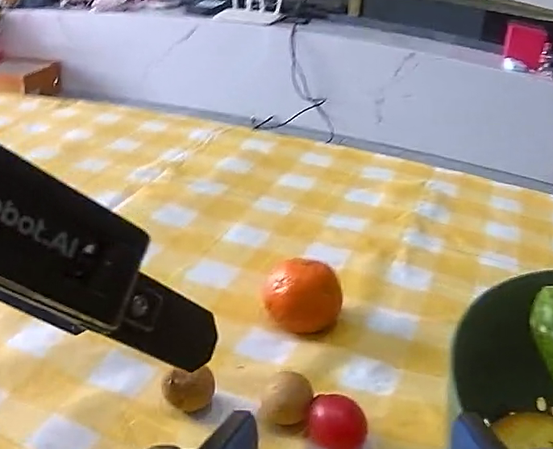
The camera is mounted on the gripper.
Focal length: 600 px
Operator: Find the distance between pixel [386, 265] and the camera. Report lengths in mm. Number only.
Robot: 424
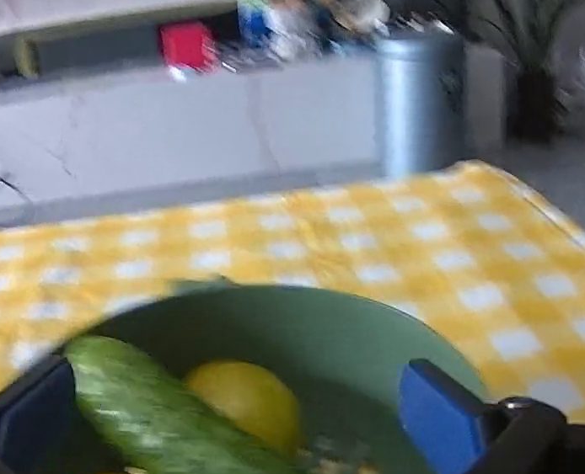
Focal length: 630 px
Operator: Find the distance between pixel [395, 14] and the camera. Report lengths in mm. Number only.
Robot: 1913
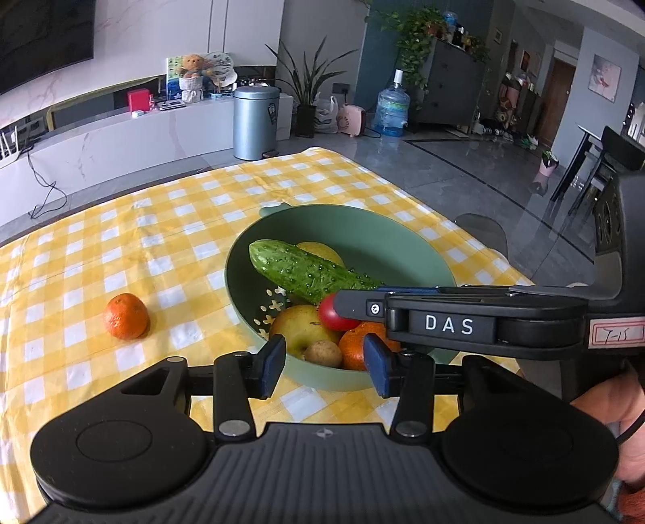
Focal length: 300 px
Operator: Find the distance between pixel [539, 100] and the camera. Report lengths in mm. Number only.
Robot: 3540
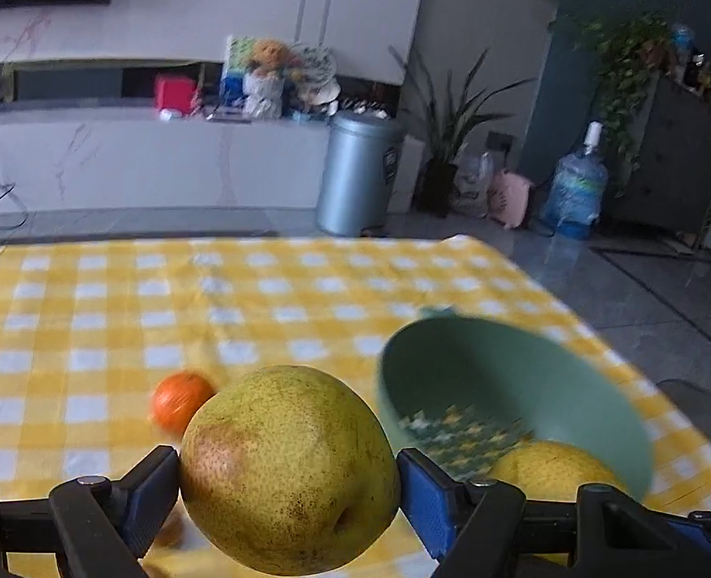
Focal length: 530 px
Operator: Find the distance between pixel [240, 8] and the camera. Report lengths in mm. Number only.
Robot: 1671
